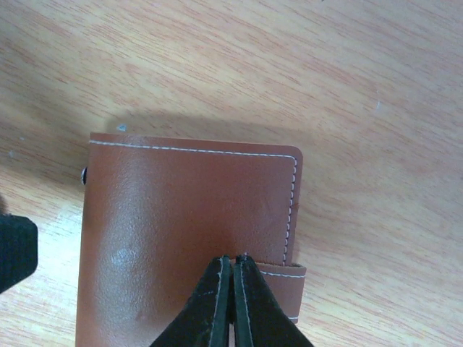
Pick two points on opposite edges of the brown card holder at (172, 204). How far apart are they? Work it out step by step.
True size: about 7.6 cm
Edges: (82, 239), (292, 252)
Size in pixels = sqrt((292 - 82)^2 + (252 - 239)^2) = 210 px
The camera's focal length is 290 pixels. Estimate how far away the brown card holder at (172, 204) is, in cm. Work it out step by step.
Depth = focal length * true size / size in pixels = 290 * 7.6 / 210 = 10.5 cm
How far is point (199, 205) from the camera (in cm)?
9.7
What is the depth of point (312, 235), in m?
0.118
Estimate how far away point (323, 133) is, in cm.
11.4
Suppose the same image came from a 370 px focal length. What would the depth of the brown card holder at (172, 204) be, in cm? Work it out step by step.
Depth = focal length * true size / size in pixels = 370 * 7.6 / 210 = 13.4 cm
